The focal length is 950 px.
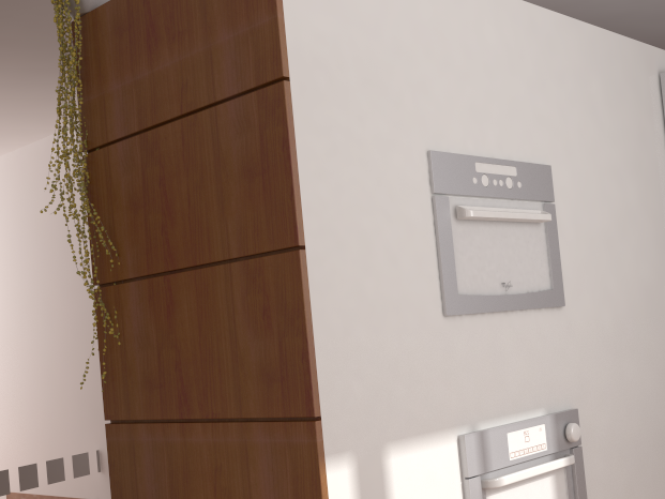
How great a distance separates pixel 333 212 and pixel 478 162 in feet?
2.05

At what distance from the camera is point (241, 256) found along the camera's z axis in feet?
7.78

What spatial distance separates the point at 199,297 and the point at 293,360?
38 centimetres

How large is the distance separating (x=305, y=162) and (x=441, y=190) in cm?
50

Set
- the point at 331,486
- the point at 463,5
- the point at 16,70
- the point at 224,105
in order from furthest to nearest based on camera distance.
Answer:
the point at 16,70 > the point at 463,5 > the point at 224,105 > the point at 331,486

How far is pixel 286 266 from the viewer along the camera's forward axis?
225 centimetres

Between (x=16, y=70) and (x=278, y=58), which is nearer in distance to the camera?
(x=278, y=58)

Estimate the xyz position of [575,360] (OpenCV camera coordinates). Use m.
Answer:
(0.78, 0.36, 3.02)

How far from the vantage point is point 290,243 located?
224cm

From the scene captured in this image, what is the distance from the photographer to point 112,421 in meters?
2.82

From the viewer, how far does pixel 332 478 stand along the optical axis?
220 centimetres

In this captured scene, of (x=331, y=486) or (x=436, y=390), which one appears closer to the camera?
(x=331, y=486)

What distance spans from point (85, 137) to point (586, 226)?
64.2 inches

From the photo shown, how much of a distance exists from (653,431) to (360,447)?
5.00ft

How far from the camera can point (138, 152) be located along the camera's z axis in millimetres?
2680

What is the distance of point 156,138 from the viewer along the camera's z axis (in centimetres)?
262

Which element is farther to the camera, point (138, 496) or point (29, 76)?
point (29, 76)

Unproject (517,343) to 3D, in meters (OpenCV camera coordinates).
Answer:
(0.55, 0.28, 2.80)

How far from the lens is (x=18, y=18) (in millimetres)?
4267

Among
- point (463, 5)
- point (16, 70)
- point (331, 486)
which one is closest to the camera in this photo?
point (331, 486)

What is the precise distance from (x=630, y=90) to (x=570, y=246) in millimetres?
799

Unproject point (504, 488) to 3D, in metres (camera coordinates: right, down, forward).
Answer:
(0.49, 0.68, 2.65)

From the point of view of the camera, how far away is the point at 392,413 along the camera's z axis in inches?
93.4
